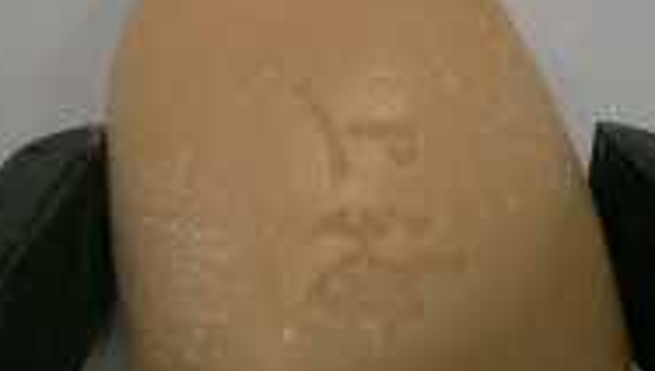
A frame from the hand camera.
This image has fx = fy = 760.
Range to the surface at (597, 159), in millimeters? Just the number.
93

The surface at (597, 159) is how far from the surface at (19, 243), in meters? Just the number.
0.066

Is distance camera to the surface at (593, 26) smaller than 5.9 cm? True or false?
False

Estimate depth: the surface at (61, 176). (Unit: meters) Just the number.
0.078

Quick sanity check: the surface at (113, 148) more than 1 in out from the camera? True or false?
True

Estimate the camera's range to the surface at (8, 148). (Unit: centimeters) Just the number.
10.7

